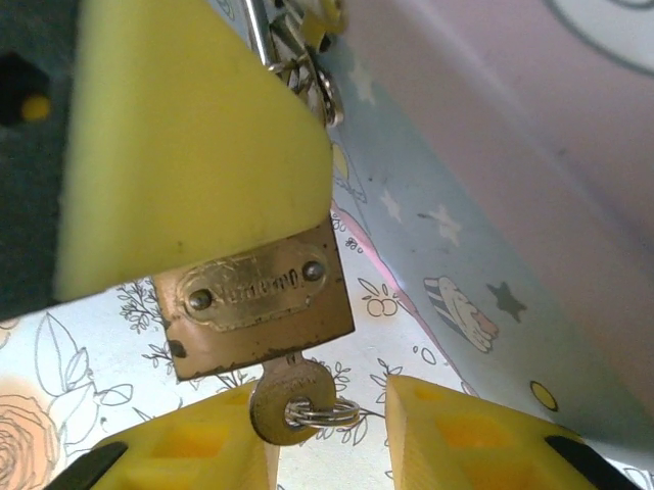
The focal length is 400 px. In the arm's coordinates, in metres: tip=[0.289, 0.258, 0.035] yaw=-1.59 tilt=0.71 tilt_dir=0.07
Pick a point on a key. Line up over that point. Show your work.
Key: at (291, 395)
Where the gripper would land: (335, 396)
Offset right in the image ≈ -0.006 m
Offset up in the image ≈ 0.003 m
Image right, in the arm's axes = (cos(yaw), sin(yaw)) = (cos(-1.59), sin(-1.59)) = (-0.019, -1.000)
Image up, in the arm's axes = (-sin(yaw), cos(yaw)) = (1.000, -0.019)
Move = offset right × image right + offset up × image up = -0.006 × (-0.019, -1.000) + 0.003 × (1.000, -0.019) = (0.003, 0.006) m
Target = tip + move = (0.289, 0.258) + (0.003, 0.006) = (0.292, 0.264) m
Length of the move = √(0.003² + 0.006²) = 0.007 m
Lined up before the move (within 0.02 m)? 0.007 < 0.02, so yes
